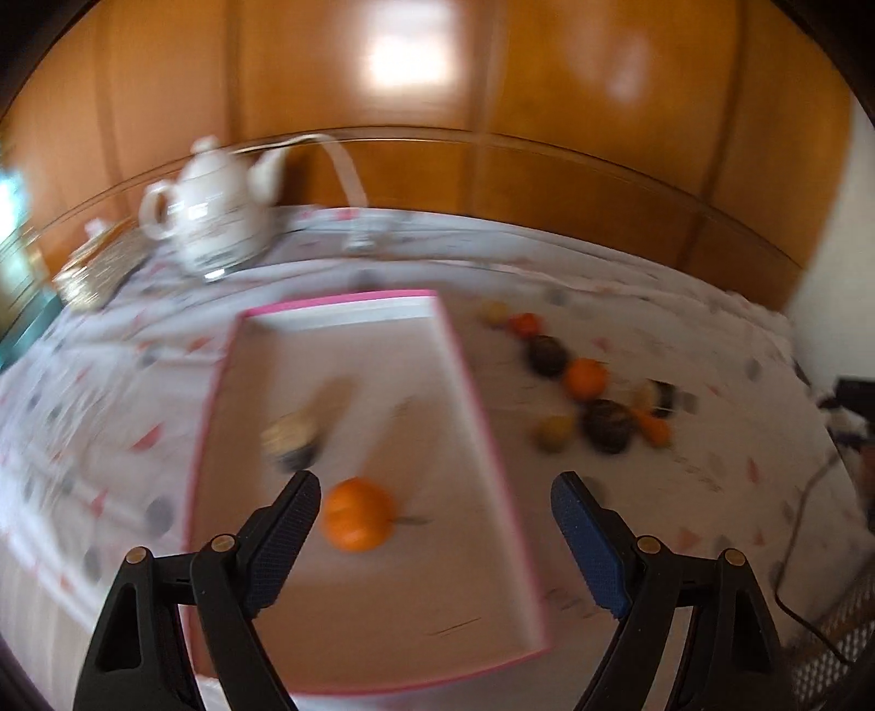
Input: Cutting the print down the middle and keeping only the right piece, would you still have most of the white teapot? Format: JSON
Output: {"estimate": "no"}
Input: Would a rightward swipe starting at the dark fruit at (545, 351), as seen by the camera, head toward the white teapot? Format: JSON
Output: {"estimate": "no"}
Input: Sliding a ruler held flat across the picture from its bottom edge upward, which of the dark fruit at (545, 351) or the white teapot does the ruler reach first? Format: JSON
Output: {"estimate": "the dark fruit"}
